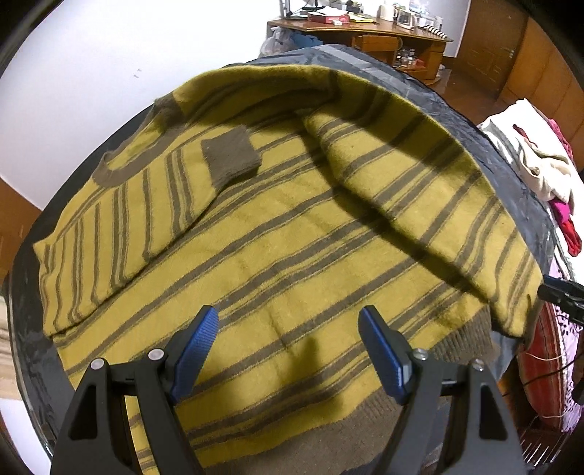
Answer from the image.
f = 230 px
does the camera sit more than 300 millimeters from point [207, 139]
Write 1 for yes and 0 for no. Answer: 0
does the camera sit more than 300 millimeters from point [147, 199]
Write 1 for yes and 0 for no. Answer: 0
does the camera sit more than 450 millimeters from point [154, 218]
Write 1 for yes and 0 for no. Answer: 0
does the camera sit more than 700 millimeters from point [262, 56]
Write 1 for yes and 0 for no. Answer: 0
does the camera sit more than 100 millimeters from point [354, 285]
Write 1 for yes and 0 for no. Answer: 1
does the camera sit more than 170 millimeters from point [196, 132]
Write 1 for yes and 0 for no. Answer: 1
